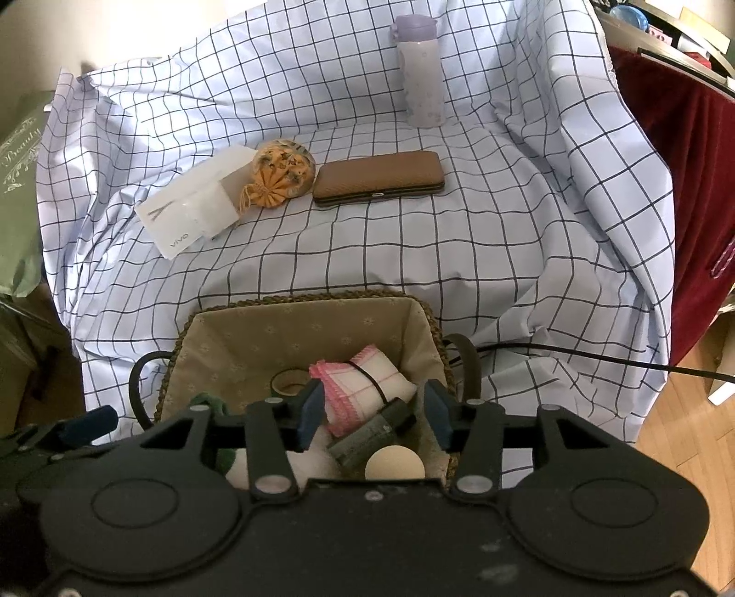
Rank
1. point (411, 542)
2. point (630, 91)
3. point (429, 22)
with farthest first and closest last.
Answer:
point (429, 22) > point (630, 91) > point (411, 542)

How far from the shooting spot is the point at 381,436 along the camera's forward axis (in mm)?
240

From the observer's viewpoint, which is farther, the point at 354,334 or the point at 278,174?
the point at 278,174

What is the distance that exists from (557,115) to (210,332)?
40.3 cm

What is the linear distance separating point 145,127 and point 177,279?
0.410 m

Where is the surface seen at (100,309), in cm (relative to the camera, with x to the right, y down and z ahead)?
(-36.3, 0.7, 34.3)

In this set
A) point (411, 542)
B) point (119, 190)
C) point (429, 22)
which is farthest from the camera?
point (119, 190)

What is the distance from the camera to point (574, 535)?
38 mm

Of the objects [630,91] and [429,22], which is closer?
[630,91]

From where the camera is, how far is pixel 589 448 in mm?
66

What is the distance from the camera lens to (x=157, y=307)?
321 millimetres

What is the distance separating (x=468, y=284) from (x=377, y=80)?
414 millimetres

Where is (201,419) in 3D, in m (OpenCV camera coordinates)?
(-0.045, 0.029, 0.077)

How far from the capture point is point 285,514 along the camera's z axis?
48mm

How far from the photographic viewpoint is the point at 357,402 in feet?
0.846

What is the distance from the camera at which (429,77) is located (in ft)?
1.383

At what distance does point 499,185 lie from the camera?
349 mm

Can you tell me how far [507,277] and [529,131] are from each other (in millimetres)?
228

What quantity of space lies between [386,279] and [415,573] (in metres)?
0.272

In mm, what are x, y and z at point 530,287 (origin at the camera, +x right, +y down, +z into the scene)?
(133, -15, 278)

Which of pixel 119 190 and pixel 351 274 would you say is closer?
pixel 351 274

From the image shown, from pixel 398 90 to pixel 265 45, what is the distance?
9.57 inches

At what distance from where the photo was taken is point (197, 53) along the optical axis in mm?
410
